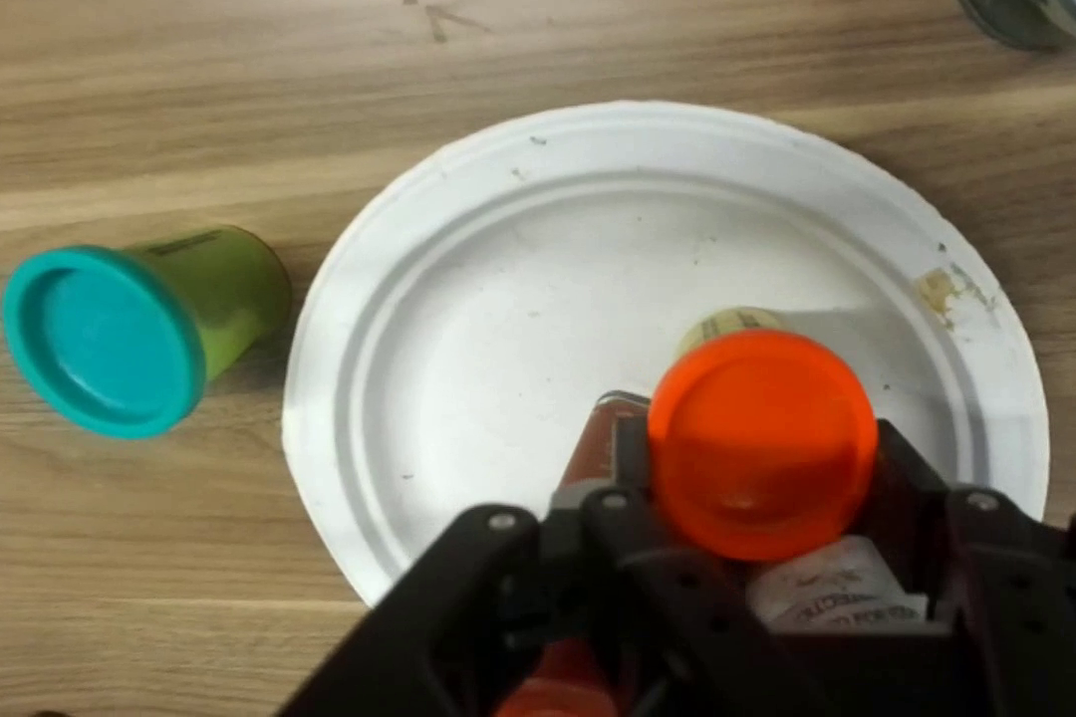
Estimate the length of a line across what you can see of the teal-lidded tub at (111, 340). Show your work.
Actual size ≈ 4.8 cm
Opposite edges: (139, 245), (163, 432)
Size in the image = √((163 − 139)² + (432 − 245)²) = 189 px
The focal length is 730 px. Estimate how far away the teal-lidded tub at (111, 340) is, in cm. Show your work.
Depth = focal length × actual size / size in the image = 730 × 4.8 / 189 = 18.5 cm
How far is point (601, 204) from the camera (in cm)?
19.1
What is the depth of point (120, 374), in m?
0.190
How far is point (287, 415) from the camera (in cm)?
22.2
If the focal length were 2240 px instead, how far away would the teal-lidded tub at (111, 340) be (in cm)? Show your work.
Depth = focal length × actual size / size in the image = 2240 × 4.8 / 189 = 56.9 cm
